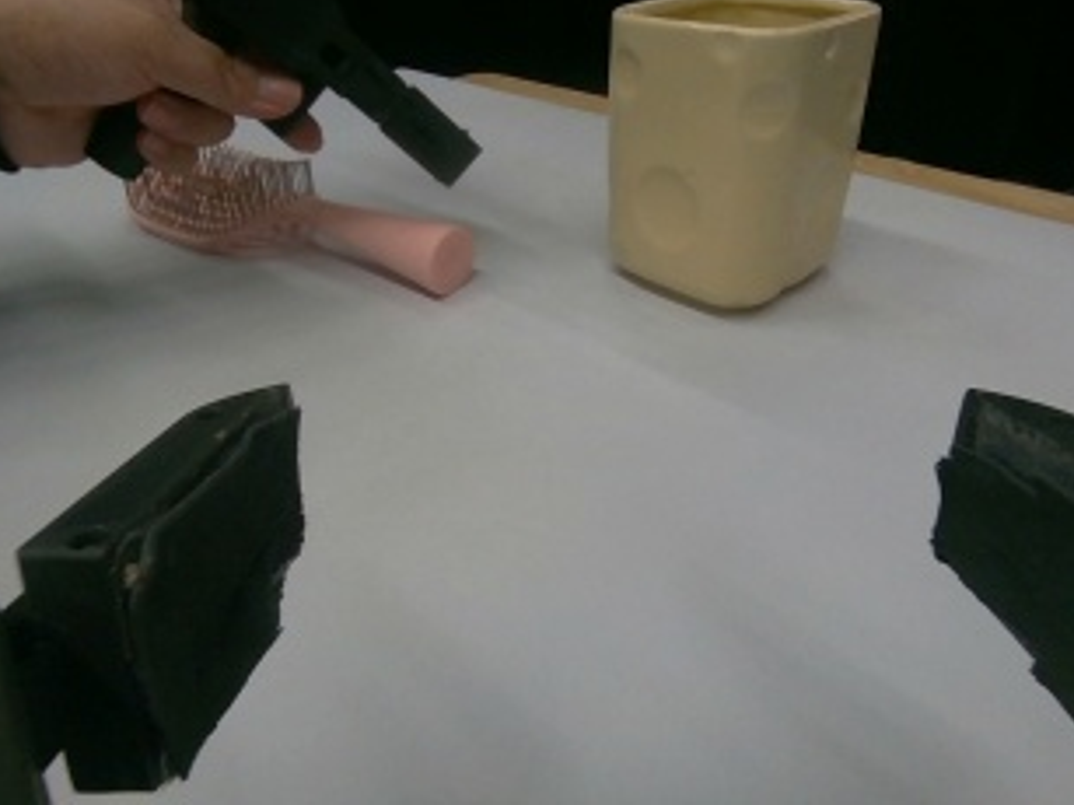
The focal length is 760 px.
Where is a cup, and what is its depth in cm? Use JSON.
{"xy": [739, 61], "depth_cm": 25.3}
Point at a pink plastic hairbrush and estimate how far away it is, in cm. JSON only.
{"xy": [239, 208], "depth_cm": 38.3}
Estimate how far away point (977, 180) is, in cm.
47.3
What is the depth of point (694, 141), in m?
0.278
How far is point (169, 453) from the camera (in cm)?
7.4
